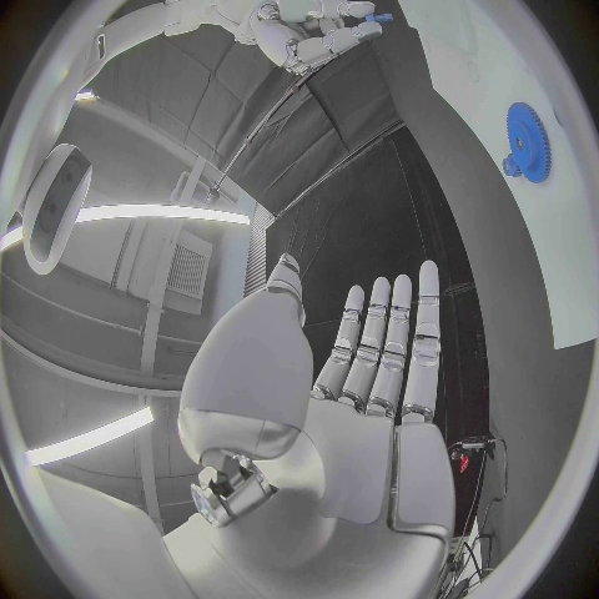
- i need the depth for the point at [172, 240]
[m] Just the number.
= 1.395
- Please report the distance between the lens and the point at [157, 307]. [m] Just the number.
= 1.272
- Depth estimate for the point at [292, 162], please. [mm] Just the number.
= 1079
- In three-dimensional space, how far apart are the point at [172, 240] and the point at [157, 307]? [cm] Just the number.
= 56.5
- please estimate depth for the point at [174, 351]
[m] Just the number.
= 1.613
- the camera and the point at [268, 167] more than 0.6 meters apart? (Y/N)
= Y
